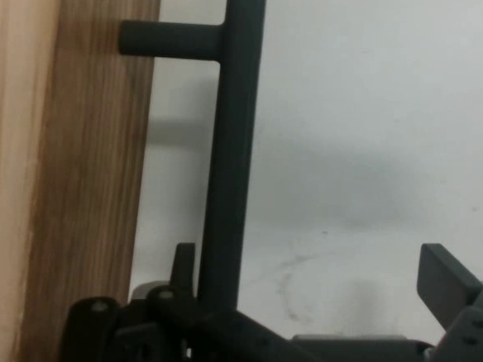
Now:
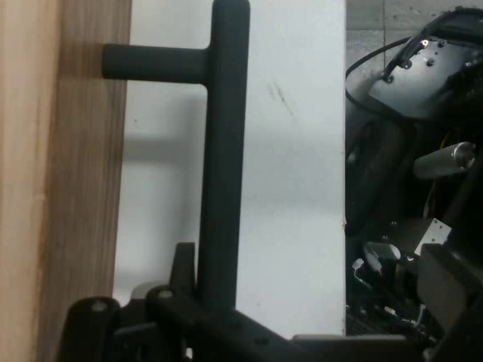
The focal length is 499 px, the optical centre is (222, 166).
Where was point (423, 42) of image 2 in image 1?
out of view
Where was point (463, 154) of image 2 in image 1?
out of view
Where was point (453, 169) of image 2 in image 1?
out of view
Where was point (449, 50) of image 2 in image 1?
out of view
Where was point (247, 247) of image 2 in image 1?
out of view
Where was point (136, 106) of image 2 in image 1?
[396, 103]
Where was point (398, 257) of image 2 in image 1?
out of view
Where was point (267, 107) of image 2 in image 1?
out of view
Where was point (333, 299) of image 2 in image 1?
out of view
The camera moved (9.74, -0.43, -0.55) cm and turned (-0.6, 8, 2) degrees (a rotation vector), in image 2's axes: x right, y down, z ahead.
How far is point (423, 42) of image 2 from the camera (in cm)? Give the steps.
Match in image 1: out of view, so can't triangulate
Depth: about 72.7 cm
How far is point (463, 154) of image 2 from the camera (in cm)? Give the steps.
Match in image 1: out of view, so can't triangulate
Depth: about 58.1 cm
